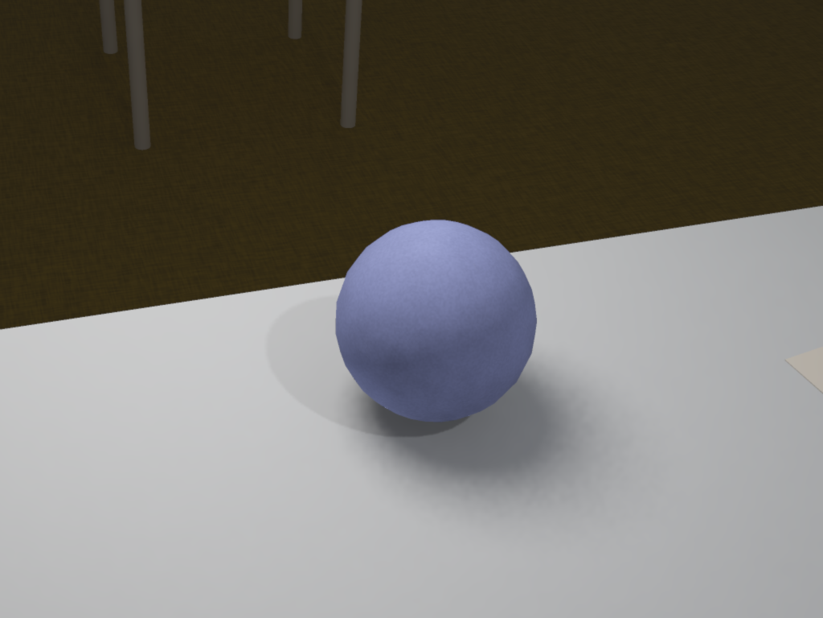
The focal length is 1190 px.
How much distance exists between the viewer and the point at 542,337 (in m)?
0.381

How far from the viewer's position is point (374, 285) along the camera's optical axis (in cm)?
31.7

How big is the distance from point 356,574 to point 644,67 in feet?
7.698

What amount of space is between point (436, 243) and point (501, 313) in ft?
0.084

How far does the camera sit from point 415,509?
12.56 inches

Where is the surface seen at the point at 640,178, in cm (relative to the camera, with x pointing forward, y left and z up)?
(216.1, -41.5, 23.6)

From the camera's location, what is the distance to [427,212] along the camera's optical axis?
79.42 inches

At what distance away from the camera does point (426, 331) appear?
310 millimetres

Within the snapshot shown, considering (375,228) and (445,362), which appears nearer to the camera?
(445,362)

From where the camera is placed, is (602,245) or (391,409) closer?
(391,409)

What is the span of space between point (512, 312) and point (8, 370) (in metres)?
0.149

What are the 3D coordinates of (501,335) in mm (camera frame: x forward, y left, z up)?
(316, -24, -7)

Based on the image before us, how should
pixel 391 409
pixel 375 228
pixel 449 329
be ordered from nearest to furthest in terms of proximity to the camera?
pixel 449 329
pixel 391 409
pixel 375 228

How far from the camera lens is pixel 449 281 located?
0.312 m

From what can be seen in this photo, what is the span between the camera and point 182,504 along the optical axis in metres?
0.314

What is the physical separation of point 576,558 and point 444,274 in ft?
0.266

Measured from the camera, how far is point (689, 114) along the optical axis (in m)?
2.369

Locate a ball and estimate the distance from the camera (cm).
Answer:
[436,320], 31.0 cm
